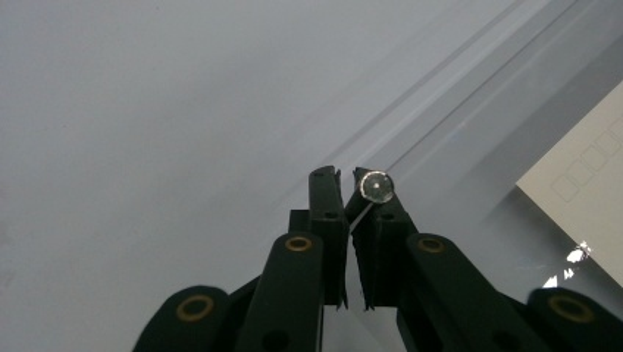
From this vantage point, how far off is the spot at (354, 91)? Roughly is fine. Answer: Approximately 17 cm.
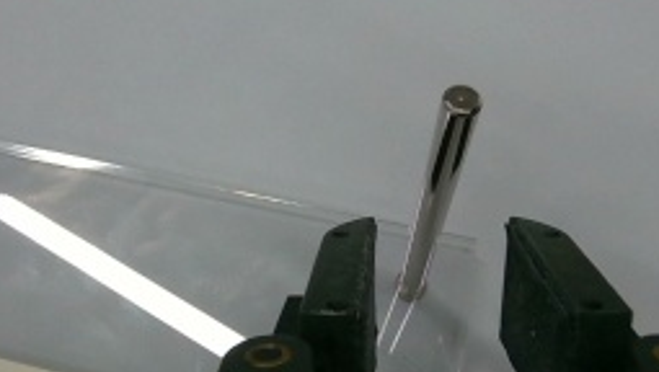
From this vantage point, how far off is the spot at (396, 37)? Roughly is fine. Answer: Approximately 18 cm.
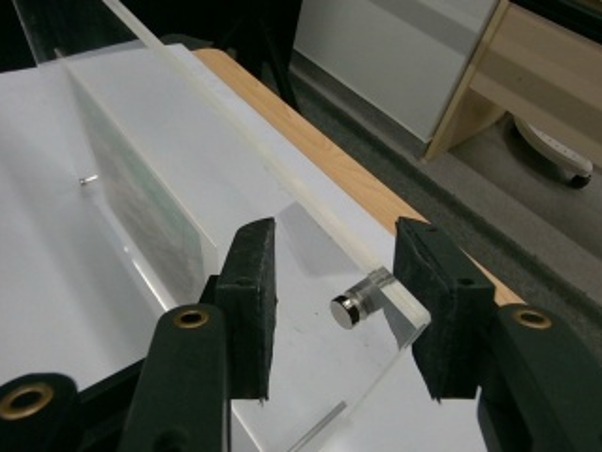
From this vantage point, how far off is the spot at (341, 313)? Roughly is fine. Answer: Approximately 9 cm.
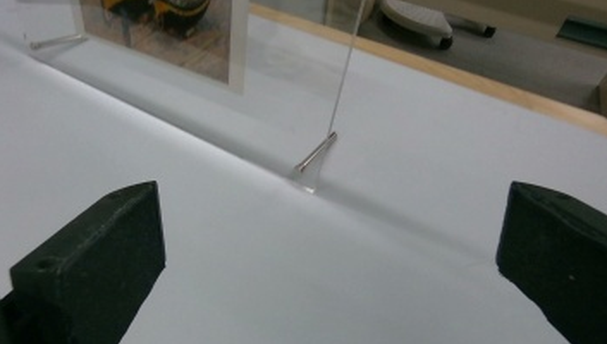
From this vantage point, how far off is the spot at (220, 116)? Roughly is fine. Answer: Approximately 33 cm.
